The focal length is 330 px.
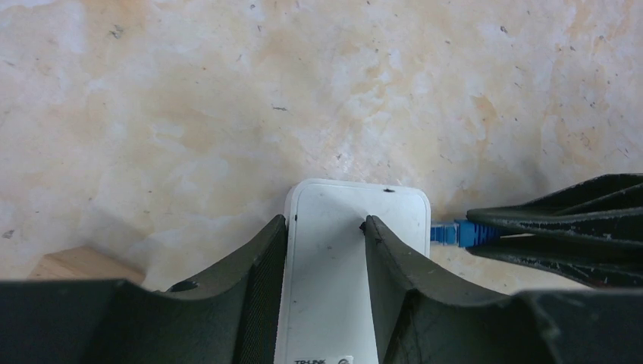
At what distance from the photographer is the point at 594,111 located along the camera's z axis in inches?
8.76

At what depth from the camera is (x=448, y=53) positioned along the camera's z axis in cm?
19.8

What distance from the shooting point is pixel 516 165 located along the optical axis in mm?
203

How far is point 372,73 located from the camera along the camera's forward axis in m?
0.184

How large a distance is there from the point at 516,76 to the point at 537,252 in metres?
0.119

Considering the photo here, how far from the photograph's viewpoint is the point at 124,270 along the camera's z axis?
0.457 feet

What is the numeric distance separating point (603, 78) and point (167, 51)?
0.281 metres

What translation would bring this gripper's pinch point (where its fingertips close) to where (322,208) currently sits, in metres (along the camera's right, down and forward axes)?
(-0.002, -0.007, -0.003)

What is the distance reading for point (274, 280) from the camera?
105 millimetres

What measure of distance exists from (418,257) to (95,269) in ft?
0.389

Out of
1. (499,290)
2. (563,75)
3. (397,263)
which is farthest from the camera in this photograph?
(563,75)

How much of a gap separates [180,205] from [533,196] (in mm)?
204

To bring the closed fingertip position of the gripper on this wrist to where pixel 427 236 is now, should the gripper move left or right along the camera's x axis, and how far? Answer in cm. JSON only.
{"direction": "right", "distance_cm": 4.9}

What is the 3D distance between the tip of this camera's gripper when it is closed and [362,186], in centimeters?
2.4

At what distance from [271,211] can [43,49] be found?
126mm

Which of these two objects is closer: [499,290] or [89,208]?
[89,208]

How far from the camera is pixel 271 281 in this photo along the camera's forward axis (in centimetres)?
10.1

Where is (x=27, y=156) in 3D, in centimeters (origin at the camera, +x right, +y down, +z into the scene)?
(-13.0, -1.1, 14.0)

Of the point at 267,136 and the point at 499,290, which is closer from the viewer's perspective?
the point at 267,136

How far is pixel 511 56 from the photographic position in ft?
0.687

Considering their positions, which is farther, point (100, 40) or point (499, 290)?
point (499, 290)

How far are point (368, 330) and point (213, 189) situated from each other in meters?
0.098

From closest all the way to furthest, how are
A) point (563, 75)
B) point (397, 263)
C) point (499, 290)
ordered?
point (397, 263), point (499, 290), point (563, 75)

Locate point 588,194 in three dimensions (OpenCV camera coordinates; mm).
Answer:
(135, 6, 167)

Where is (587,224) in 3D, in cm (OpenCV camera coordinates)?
(10.8, 1.8, 13.4)

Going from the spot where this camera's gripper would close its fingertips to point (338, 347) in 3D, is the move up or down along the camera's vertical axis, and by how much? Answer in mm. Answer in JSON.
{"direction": "down", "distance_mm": 54}

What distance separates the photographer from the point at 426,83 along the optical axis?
0.192 m
